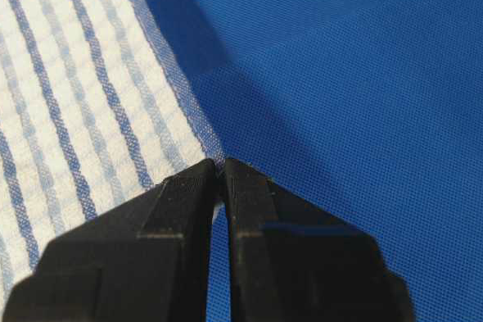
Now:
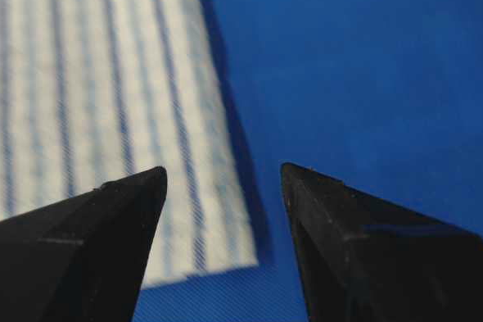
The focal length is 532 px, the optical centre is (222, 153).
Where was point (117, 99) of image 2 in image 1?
out of view
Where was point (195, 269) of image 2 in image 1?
out of view
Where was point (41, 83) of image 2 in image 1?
out of view
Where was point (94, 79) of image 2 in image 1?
out of view
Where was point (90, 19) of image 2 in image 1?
out of view
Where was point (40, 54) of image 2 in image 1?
out of view
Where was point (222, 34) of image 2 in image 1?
out of view
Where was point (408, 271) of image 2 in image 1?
on the gripper
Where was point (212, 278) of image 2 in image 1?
out of view
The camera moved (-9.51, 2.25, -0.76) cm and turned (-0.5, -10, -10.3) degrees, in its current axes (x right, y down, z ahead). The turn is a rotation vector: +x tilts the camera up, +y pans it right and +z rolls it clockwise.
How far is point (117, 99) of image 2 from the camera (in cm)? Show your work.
Same point in image 1: out of view, so can't triangulate
Estimated depth ~ 25.2 cm
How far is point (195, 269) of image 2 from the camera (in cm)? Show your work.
Same point in image 1: out of view, so can't triangulate
Estimated depth ~ 22.3 cm
